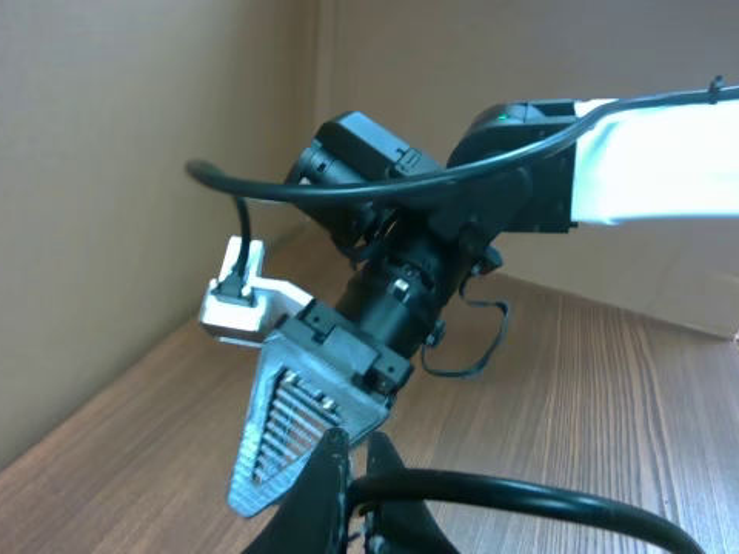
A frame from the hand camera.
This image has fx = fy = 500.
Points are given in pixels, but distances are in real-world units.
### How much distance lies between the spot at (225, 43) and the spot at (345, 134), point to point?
0.459 m

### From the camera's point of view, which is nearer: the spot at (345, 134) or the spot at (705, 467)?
the spot at (345, 134)

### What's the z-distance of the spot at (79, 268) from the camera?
0.523 m

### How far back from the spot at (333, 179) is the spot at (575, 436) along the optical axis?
0.323 m

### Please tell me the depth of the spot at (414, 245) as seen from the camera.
0.289 m

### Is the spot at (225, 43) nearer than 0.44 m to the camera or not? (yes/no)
no

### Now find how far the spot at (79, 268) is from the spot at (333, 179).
0.375 m

